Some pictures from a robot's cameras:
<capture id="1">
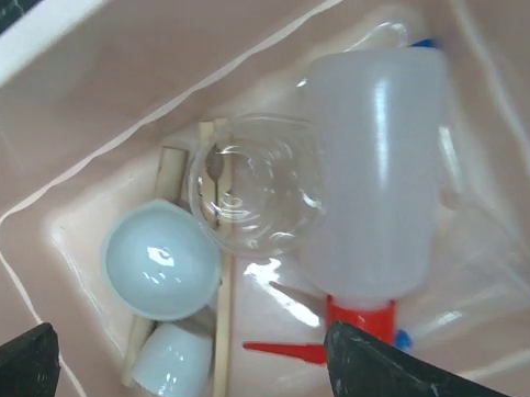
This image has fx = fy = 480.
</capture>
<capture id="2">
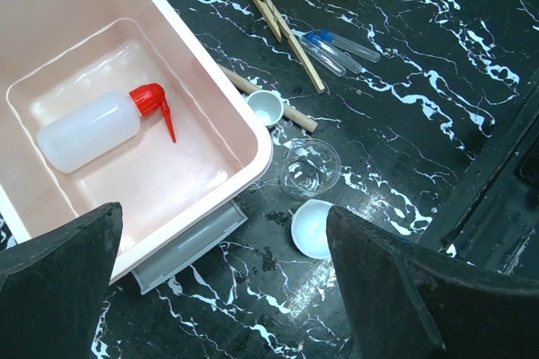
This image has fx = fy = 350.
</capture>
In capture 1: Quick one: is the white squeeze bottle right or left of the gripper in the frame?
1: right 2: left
1
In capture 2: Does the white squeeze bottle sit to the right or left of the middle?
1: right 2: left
2
